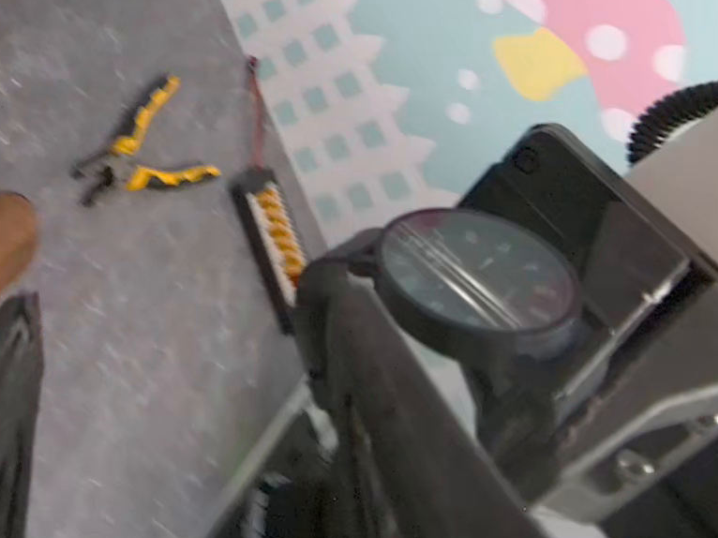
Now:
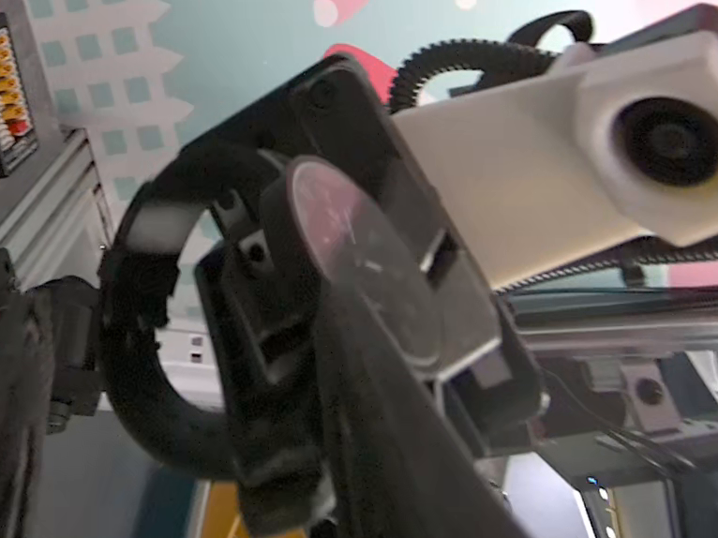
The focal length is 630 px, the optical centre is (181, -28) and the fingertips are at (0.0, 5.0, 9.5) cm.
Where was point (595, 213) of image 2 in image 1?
out of view
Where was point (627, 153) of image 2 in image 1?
out of view
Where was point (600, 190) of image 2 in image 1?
out of view
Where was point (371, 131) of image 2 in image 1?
[584, 182]
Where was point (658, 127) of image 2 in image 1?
out of view
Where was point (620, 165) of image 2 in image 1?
out of view
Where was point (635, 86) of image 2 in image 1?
out of view
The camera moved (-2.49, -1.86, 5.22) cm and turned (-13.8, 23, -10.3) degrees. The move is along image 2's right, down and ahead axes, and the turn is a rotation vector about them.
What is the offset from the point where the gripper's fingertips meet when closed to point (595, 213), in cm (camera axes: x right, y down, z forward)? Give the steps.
Match in image 1: out of view, so can't triangulate
Estimated depth ≈ 15.2 cm
Right of the camera ≈ 10.0 cm
Down from the camera ≈ 5.5 cm
Offset = (right, down, depth) - fingertips = (10.0, 5.5, 15.2) - (0.0, 5.0, 9.5) = (10.0, 0.5, 5.7) cm
Between the fingers? no
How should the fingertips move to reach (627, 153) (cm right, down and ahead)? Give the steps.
Match in image 1: out of view, so can't triangulate
Estimated depth ≈ 14.2 cm
Right of the camera ≈ 10.1 cm
Down from the camera ≈ 3.8 cm
Offset = (right, down, depth) - fingertips = (10.1, 3.8, 14.2) - (0.0, 5.0, 9.5) = (10.1, -1.2, 4.7) cm
Between the fingers? no
